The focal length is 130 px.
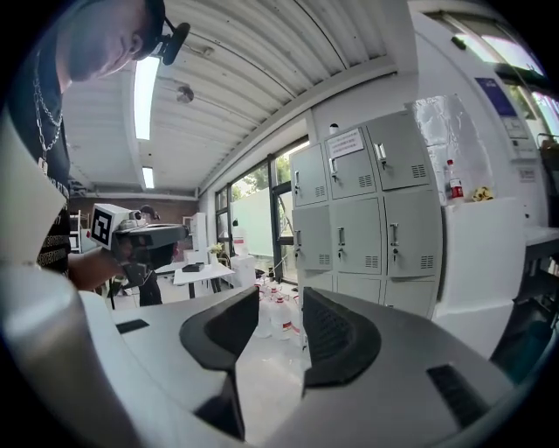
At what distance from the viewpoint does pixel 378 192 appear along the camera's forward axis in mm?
610

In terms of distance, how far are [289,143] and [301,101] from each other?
742 mm

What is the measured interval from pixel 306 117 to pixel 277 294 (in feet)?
7.347

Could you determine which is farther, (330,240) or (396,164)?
(330,240)

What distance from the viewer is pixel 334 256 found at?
0.790 metres

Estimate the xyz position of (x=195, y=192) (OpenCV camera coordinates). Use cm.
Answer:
(-327.2, -118.6, 447.5)

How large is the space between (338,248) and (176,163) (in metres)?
3.699

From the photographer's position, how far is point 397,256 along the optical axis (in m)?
0.523

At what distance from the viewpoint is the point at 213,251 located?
172.0 cm

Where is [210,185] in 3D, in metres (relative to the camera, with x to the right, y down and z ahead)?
(-2.259, -1.215, 3.845)

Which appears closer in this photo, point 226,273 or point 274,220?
point 226,273

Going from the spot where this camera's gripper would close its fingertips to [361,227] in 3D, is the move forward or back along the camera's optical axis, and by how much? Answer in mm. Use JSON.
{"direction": "forward", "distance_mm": 574}

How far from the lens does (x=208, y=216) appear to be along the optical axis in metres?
4.031

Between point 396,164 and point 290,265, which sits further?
point 290,265

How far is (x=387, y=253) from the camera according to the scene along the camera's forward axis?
1.896 feet

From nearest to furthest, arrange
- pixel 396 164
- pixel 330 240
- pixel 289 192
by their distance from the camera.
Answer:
pixel 396 164, pixel 330 240, pixel 289 192

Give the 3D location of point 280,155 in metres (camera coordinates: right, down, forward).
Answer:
(0.002, -1.210, 2.206)

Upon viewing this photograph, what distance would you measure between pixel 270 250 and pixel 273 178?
130.0 cm

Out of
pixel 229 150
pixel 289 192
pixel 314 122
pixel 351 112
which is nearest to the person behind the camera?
pixel 351 112

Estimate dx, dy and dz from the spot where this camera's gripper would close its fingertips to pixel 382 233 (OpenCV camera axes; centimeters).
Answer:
(54.7, 0.1, 49.5)

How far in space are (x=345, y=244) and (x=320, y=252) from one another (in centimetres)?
17.0

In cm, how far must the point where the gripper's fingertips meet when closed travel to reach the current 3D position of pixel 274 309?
147.2

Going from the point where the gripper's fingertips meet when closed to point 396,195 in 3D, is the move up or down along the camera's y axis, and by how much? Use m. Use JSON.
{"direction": "up", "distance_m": 0.192}

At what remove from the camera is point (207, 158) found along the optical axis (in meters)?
2.692

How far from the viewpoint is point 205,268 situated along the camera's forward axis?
5.948ft

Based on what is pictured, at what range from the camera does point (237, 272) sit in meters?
2.016

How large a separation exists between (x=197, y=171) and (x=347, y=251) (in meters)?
4.035
